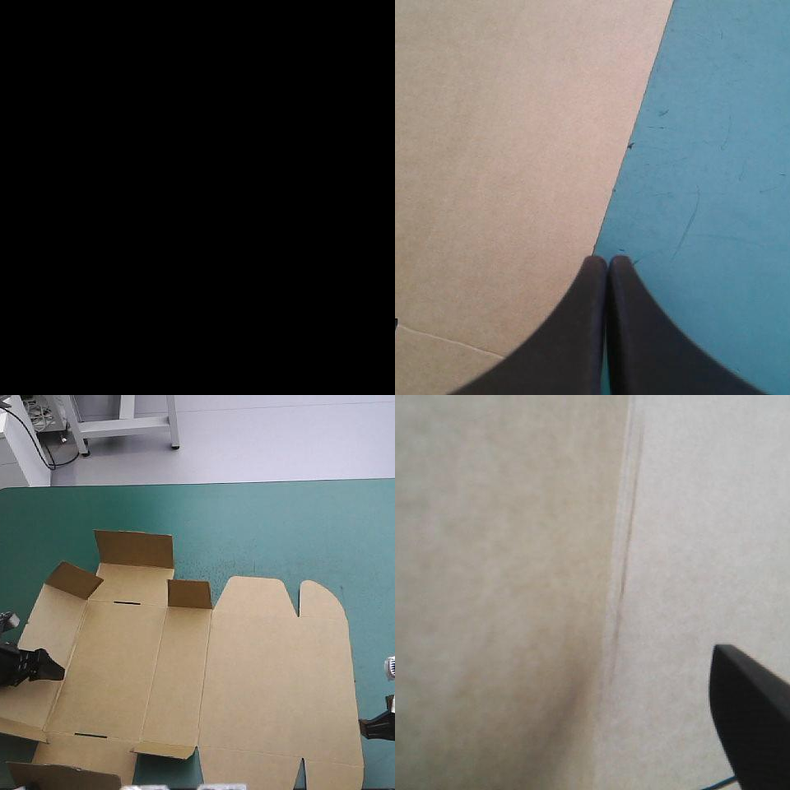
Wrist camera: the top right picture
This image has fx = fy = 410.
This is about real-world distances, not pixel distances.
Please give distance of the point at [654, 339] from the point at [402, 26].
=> It comes to 29.5 cm.
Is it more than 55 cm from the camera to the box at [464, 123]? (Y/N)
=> N
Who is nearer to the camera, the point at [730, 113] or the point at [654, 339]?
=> Closer: the point at [654, 339]
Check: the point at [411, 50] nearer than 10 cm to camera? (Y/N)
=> N
